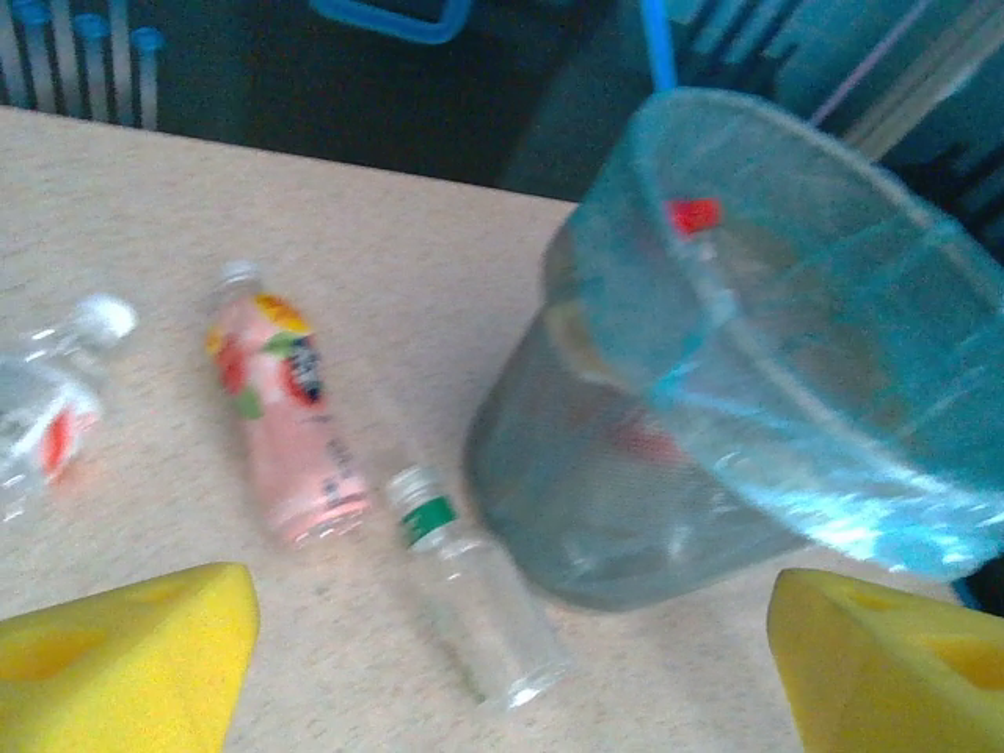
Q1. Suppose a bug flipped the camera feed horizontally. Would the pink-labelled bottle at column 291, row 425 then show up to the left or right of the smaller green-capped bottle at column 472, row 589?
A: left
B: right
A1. B: right

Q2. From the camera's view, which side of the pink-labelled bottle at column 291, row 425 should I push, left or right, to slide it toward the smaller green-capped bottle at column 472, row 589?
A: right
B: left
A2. B: left

